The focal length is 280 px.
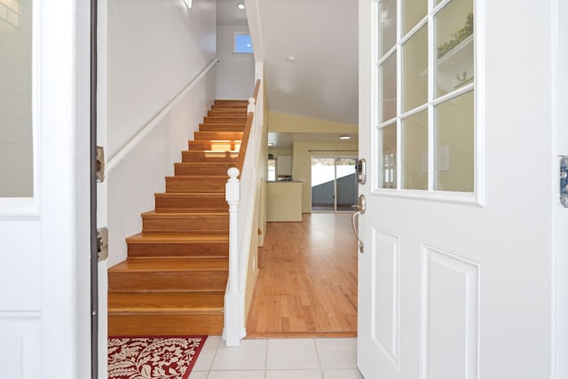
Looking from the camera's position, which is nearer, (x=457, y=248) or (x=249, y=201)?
(x=457, y=248)

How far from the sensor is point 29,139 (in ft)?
1.72

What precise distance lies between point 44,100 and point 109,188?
195 cm

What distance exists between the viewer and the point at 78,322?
53cm

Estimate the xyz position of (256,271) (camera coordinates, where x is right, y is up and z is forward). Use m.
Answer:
(-0.29, -0.89, 3.03)

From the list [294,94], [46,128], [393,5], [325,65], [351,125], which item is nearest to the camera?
[46,128]

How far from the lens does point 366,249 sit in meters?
1.31

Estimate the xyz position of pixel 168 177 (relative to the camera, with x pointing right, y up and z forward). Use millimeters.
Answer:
(-1345, 134, 3236)

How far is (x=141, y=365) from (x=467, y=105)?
196cm

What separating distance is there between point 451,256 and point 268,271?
276 cm

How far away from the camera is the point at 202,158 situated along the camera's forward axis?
376 centimetres

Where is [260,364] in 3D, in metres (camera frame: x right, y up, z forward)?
(-0.13, -0.99, 1.58)

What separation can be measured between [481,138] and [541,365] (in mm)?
469

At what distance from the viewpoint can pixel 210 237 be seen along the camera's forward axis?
2.54m

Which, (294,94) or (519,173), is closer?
(519,173)

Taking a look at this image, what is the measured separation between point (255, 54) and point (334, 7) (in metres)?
1.28

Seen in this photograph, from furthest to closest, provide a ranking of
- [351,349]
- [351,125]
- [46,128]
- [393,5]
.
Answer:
[351,125]
[351,349]
[393,5]
[46,128]

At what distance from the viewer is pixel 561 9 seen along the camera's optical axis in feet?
1.58

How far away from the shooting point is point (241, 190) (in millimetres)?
2166

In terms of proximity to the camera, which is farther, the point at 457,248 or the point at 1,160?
the point at 457,248

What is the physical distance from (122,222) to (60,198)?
2134 millimetres

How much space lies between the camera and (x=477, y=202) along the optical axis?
67 cm

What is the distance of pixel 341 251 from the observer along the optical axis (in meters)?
4.28
